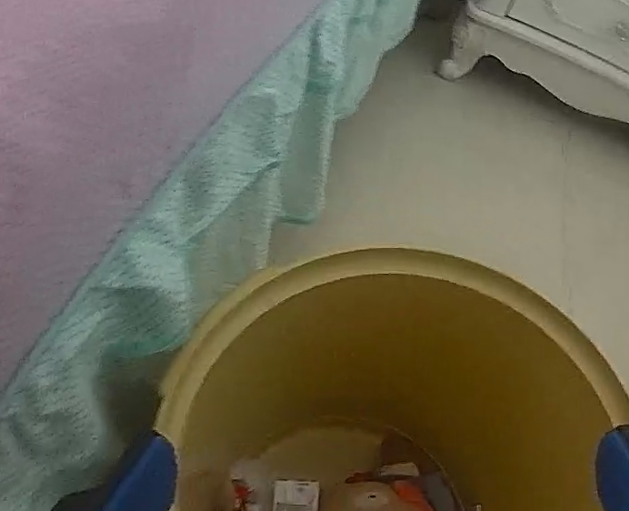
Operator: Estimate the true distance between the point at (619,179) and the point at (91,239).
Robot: Just about 898 millimetres.
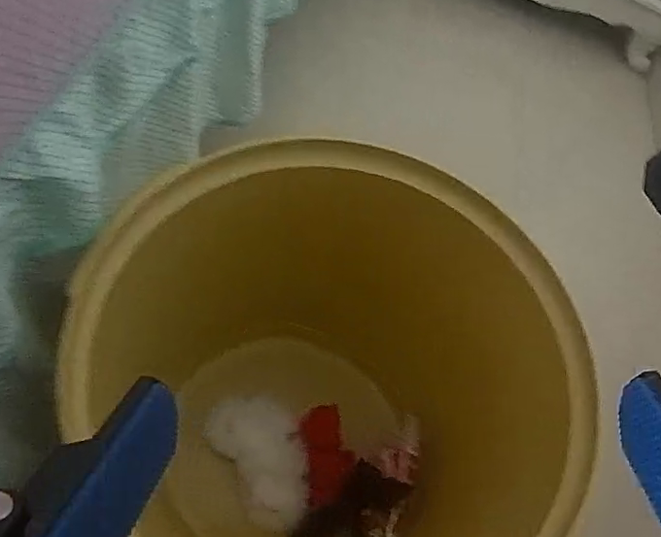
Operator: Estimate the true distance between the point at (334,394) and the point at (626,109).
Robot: Just about 675 millimetres.
